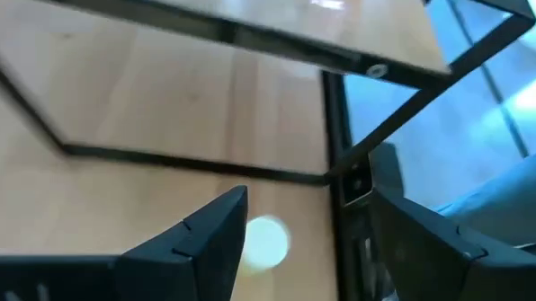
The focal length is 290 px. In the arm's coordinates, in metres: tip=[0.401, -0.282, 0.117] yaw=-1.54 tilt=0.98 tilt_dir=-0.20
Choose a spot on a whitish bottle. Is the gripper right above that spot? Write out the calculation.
Whitish bottle: at (261, 239)
Going straight down, the gripper lands at: (269, 245)
Offset right in the picture ≈ -0.004 m
Offset up in the picture ≈ 0.002 m
Picture right, in the arm's axes = (cos(yaw), sin(yaw)) = (cos(-1.54), sin(-1.54)) = (0.031, -1.000)
Picture up, in the arm's axes = (-sin(yaw), cos(yaw)) = (1.000, 0.031)
Move = offset right * picture right + offset up * picture up = -0.004 * (0.031, -1.000) + 0.002 * (1.000, 0.031) = (0.002, 0.004) m
Target = tip + move = (0.401, -0.282) + (0.002, 0.004) = (0.403, -0.278) m
Distance to move = sqrt(0.002^2 + 0.004^2) = 0.004 m
Lined up (within 0.02 m)? 0.004 < 0.02, so yes
